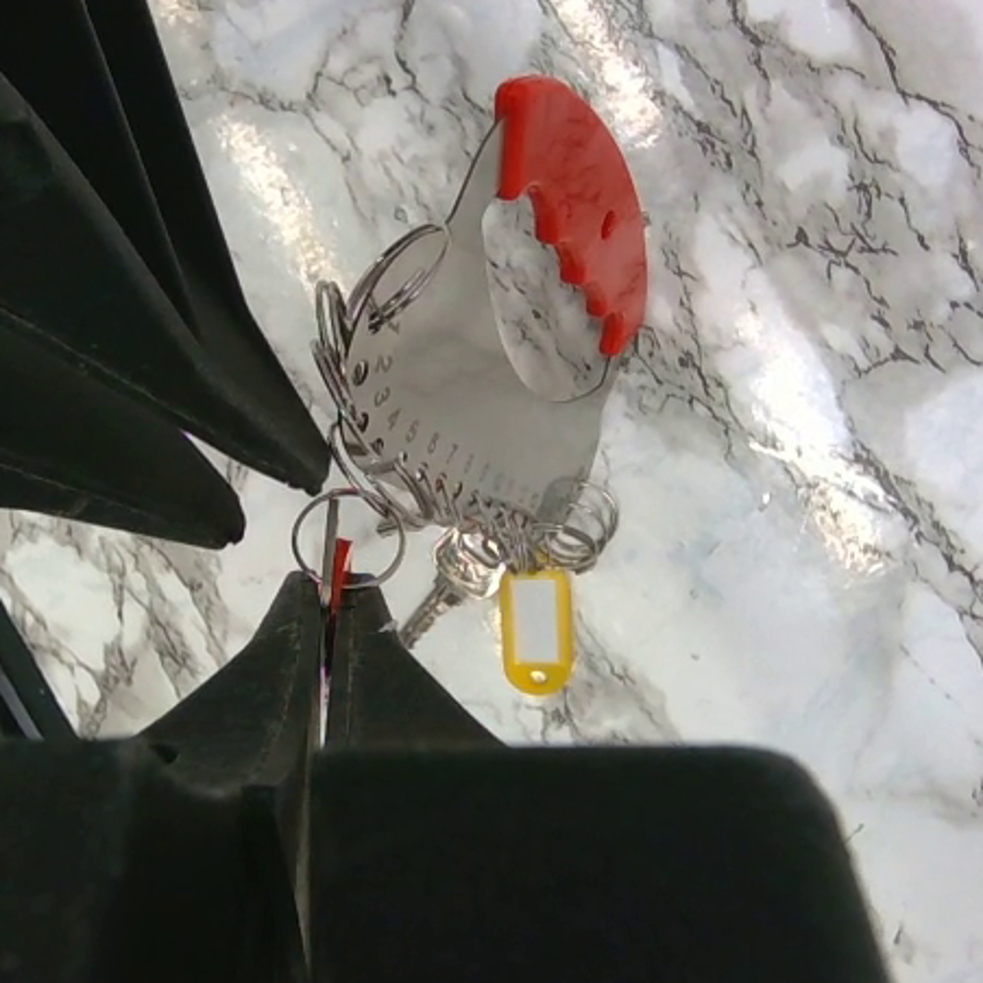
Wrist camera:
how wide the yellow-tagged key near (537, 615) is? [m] about 0.022 metres
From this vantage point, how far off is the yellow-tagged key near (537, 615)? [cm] about 27.6 centimetres
